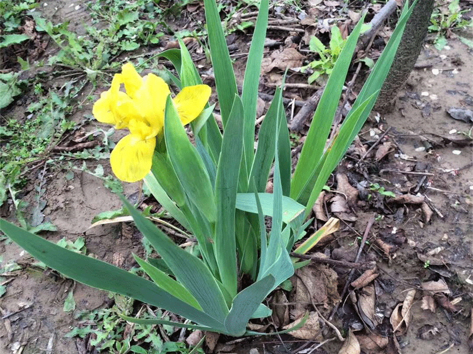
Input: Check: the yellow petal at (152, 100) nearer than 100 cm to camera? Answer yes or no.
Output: yes
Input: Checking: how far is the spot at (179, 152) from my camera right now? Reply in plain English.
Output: The spot at (179, 152) sits about 64.4 cm away.
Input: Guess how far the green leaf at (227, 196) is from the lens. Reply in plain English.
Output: Maybe 70.9 cm.
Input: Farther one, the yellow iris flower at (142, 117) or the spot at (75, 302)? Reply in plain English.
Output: Farther: the spot at (75, 302)
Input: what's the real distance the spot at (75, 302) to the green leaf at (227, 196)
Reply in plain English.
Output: Around 48.1 cm, point to point.
